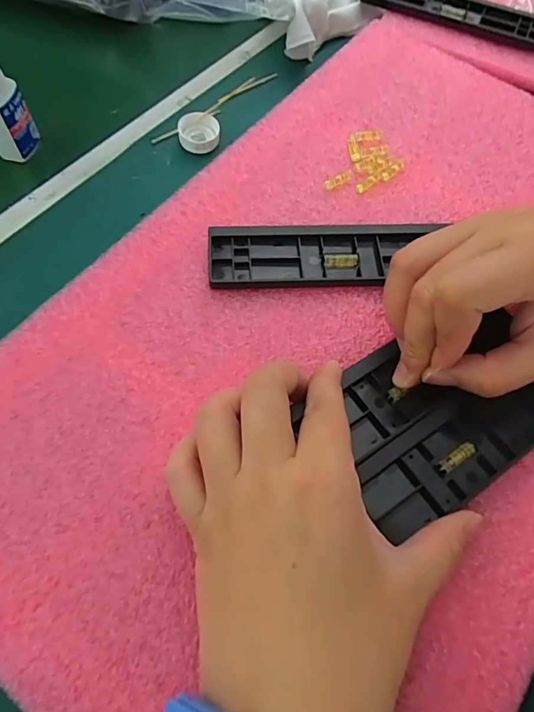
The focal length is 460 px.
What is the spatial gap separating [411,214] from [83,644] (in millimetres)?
299

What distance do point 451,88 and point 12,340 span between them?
36.9 centimetres

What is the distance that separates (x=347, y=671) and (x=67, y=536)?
0.14 metres

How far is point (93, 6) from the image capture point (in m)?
0.40

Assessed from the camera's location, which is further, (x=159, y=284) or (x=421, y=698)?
(x=159, y=284)

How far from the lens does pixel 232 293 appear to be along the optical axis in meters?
0.27

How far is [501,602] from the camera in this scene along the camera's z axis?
8.36 inches

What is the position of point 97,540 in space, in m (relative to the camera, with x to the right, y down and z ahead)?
(-0.078, 0.085, 0.213)

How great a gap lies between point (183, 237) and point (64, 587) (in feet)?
0.65

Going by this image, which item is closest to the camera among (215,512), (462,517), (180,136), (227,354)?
(215,512)

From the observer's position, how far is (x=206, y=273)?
0.28 m

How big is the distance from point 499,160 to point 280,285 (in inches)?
7.83

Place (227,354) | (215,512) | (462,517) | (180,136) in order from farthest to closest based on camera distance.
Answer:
1. (180,136)
2. (227,354)
3. (462,517)
4. (215,512)

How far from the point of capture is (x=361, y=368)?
24.9 cm

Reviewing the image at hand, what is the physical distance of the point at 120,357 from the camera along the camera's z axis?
0.25m

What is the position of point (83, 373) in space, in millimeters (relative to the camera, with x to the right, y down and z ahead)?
(-98, 9, 246)

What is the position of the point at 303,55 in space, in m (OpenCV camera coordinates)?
(0.031, -0.261, 0.394)

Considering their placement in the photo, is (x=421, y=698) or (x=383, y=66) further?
(x=383, y=66)

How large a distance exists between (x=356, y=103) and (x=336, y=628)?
1.143 feet

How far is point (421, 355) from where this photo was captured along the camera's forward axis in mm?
231

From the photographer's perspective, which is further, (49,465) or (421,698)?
(49,465)

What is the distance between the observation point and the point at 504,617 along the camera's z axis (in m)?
0.21

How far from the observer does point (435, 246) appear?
22.2cm
